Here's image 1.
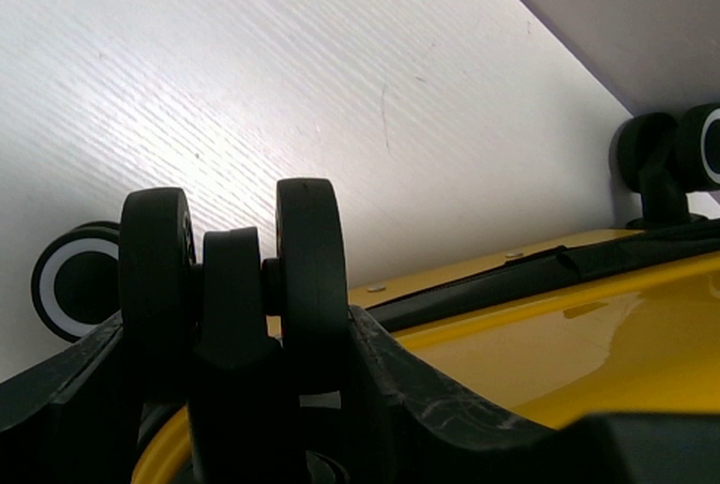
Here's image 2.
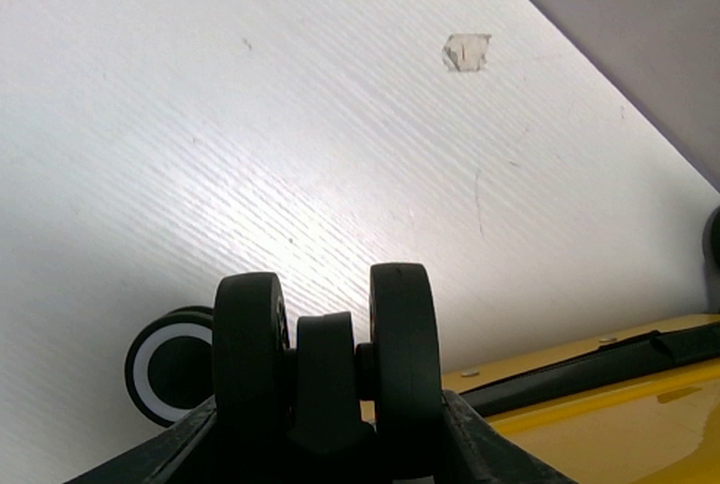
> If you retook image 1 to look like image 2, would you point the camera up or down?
up
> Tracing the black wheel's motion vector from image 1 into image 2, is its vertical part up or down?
down
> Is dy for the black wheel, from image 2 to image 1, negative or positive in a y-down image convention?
negative
